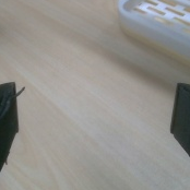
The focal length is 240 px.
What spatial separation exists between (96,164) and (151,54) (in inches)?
4.63

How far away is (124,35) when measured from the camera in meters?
0.253

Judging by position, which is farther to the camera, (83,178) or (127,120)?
(127,120)

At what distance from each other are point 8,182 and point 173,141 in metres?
0.128

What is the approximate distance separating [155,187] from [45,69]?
148mm

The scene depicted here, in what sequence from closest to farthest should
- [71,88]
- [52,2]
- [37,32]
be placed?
[71,88] < [37,32] < [52,2]

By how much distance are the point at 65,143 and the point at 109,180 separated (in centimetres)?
4.4

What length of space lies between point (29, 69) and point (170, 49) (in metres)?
0.140

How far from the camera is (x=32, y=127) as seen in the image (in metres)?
0.205

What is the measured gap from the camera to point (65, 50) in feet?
0.830

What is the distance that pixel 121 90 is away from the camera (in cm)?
21.4

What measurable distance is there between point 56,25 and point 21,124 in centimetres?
13.3

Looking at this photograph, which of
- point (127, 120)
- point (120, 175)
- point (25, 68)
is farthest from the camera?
point (25, 68)

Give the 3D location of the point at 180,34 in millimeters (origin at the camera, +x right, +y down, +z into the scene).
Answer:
(73, -52, 207)

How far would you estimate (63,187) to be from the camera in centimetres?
17.3

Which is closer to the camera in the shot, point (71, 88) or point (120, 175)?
point (120, 175)

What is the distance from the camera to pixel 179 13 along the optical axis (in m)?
0.242

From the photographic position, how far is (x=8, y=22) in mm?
300

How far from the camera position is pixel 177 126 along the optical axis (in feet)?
0.324

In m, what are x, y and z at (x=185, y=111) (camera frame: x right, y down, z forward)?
(0.034, 0.006, 0.093)

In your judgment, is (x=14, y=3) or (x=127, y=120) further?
(x=14, y=3)

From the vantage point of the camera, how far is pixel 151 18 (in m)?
0.245

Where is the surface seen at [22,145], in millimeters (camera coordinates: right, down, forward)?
(-61, 42, 196)
